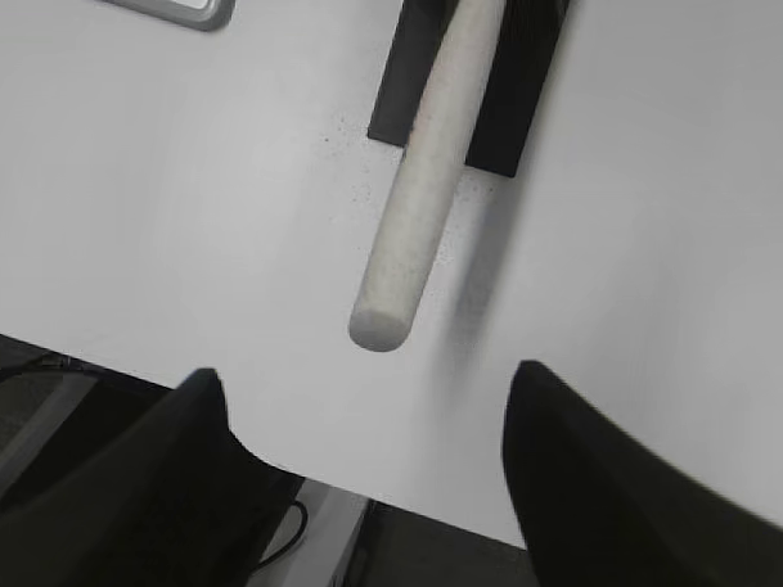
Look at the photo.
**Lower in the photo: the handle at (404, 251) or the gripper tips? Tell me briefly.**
In the photo, the gripper tips appear lower than the handle at (404, 251).

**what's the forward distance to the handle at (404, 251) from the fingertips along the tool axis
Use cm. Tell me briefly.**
About 6.8 cm.

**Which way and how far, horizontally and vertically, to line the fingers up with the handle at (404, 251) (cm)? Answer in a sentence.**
Move the gripper 1.2 cm to the right and 0.7 cm up.

